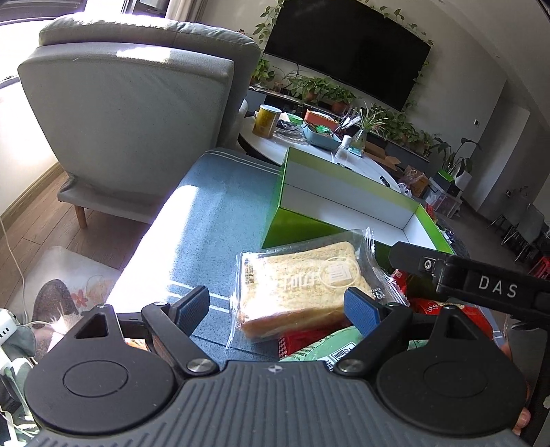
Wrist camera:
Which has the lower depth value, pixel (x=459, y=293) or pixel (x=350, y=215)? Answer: Pixel (x=459, y=293)
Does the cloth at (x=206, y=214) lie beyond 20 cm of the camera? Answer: Yes
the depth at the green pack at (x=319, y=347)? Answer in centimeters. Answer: 15.6 cm
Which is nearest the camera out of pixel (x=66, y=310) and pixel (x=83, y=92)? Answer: Pixel (x=83, y=92)
